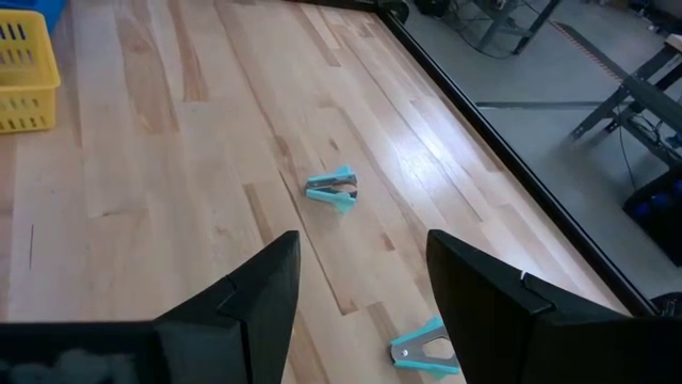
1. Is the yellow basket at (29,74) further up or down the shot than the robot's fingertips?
up
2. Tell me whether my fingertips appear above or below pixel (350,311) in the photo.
above
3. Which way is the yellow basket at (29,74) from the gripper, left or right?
left
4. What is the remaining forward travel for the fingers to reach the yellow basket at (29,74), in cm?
about 26.8 centimeters
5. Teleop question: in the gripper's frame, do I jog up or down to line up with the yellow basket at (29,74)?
up
